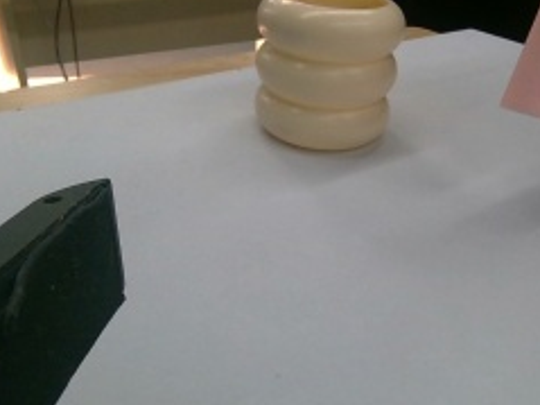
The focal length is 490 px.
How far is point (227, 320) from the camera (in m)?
0.216
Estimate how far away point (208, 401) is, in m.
0.182
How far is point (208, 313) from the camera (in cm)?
21.9
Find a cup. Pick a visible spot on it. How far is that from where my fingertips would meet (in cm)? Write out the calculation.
Where the fingertips would meet: at (353, 196), depth ≈ 11.2 cm
Cup: at (324, 64), depth ≈ 32.3 cm
Ahead = object depth − fingertip depth = 32.3 − 11.2 = 21.1 cm
Right of the fingertips ≈ 0.0 cm
Down from the fingertips ≈ -8.3 cm
Straight-line distance = √(ahead² + right² + down²) = √(21.1² + 0.0² + (-8.3)²) = 22.7 cm
